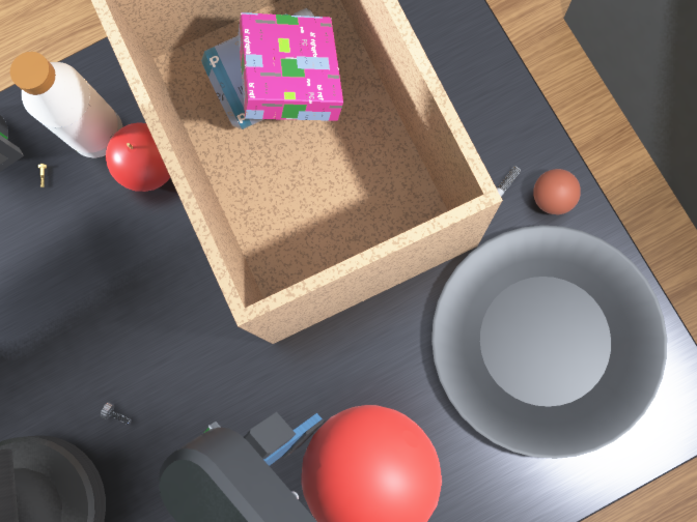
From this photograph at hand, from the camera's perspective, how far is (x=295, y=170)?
2.472 feet

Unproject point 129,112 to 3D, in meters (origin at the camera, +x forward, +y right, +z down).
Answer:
(0.774, -0.204, -0.138)

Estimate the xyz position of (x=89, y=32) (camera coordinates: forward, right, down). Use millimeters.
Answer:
(1482, -460, -407)

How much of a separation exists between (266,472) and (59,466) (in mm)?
395

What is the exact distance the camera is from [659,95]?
126.0cm

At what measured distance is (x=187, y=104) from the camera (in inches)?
30.30

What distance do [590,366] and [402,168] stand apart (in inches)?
9.38

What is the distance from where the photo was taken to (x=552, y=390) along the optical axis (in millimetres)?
708

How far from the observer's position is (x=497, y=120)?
755 millimetres

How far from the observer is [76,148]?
745mm

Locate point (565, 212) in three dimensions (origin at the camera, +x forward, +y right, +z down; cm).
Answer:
(71.8, 18.8, -4.2)

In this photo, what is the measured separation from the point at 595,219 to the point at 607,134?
28.53 inches

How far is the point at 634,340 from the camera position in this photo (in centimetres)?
70.4

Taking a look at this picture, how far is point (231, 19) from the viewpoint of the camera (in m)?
0.775

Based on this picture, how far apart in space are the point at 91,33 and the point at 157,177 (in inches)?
34.60

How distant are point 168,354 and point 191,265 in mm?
82

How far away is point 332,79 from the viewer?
2.129ft

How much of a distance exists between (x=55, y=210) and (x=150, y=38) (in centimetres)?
17.9
